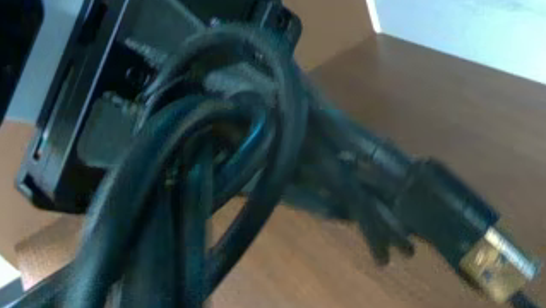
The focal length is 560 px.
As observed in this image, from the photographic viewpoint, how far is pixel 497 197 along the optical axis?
2.197ft

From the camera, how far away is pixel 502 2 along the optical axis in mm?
825

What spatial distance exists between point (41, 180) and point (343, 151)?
3.90 inches

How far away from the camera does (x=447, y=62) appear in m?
0.987

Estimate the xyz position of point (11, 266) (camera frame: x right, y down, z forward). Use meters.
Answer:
(-0.437, 0.191, 0.985)

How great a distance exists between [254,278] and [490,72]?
52.6cm

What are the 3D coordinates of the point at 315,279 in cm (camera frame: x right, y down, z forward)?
(5.3, 15.4, 67.1)

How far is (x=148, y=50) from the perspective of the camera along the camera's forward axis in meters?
0.168

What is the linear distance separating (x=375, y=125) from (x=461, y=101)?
0.467ft

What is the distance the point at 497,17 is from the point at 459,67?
123mm

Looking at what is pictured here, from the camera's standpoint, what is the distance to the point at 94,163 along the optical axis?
0.174 meters

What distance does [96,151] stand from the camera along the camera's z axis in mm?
173

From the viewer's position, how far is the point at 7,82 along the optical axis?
0.163 meters

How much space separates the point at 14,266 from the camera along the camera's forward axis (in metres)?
0.979

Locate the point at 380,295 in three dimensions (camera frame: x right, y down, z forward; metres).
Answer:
(0.123, 0.161, 0.614)

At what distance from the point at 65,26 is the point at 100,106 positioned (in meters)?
0.031

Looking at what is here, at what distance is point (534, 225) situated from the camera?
61.0 centimetres
